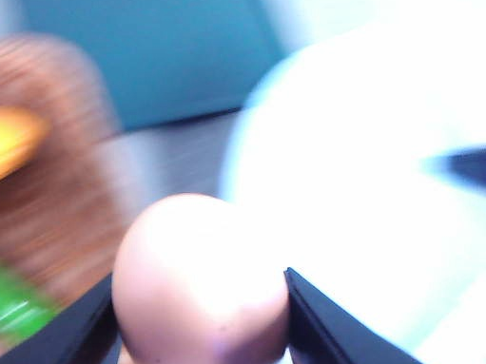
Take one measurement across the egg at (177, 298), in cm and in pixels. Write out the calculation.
True span ≈ 3.9 cm
Opposite edges: (113, 298), (287, 298)
Span in the image = 287 - 113 = 174 px
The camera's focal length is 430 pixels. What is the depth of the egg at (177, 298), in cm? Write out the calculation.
Depth = focal length * true span / span in the image = 430 * 3.9 / 174 = 9.6 cm
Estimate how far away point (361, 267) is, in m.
0.261
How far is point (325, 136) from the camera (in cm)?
26.1
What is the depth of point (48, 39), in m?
0.332
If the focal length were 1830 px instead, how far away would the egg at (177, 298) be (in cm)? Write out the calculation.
Depth = focal length * true span / span in the image = 1830 * 3.9 / 174 = 41.0 cm
